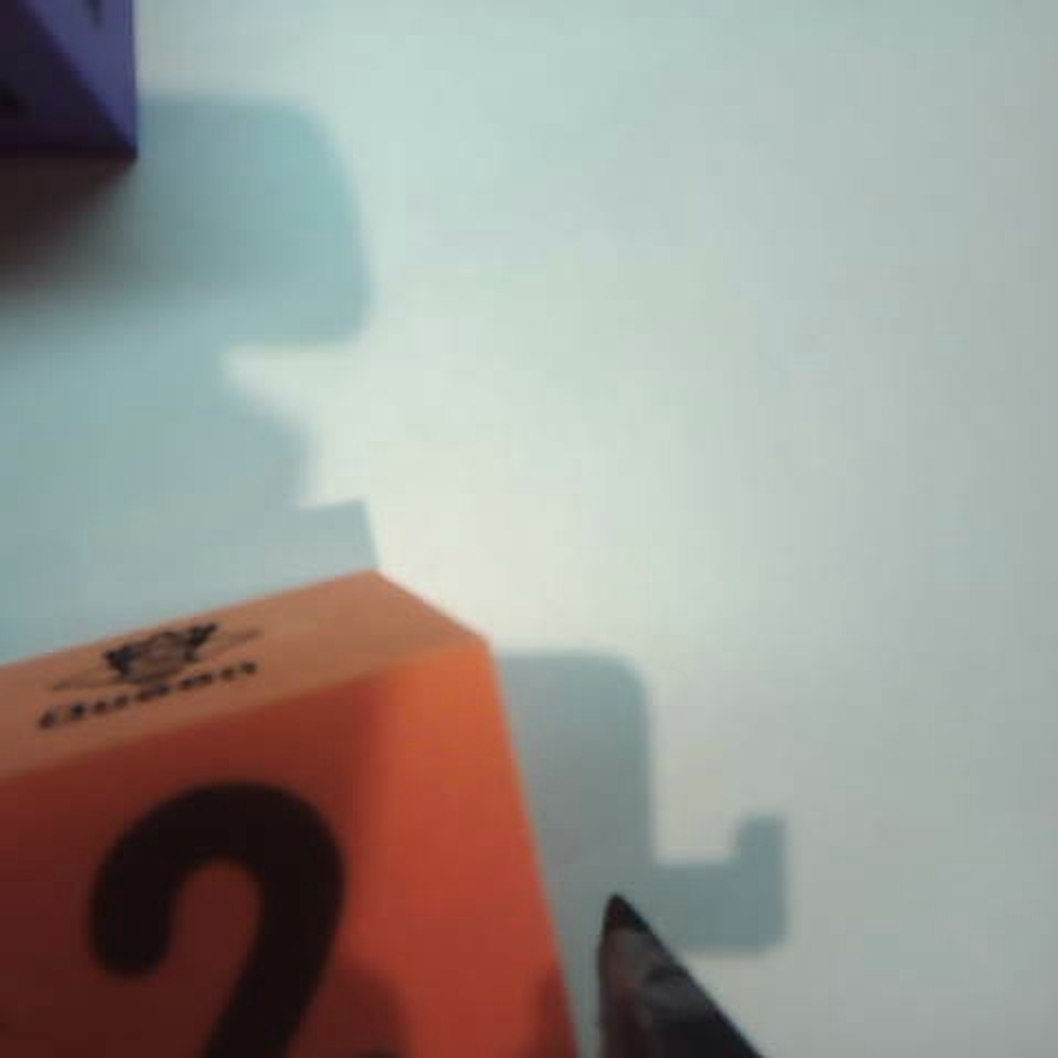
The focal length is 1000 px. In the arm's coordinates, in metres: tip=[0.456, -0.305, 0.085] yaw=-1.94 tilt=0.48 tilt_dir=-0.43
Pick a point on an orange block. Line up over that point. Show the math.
Orange block: at (230, 832)
Where the gripper would land: (291, 932)
Gap right in the image ≈ -0.003 m
Gap up in the image ≈ 0.017 m
Image right, in the arm's axes = (cos(yaw), sin(yaw)) = (cos(-1.94), sin(-1.94)) = (-0.361, -0.933)
Image up, in the arm's axes = (-sin(yaw), cos(yaw)) = (0.933, -0.361)
Move = gap right × image right + gap up × image up = -0.003 × (-0.361, -0.933) + 0.017 × (0.933, -0.361) = (0.017, -0.003) m
New position = tip + move = (0.456, -0.305) + (0.017, -0.003) = (0.473, -0.308) m
Length of the move = √(0.017² + (-0.003)²) = 0.017 m
Lined up before the move (within 0.02 m)? 0.017 < 0.02, so yes
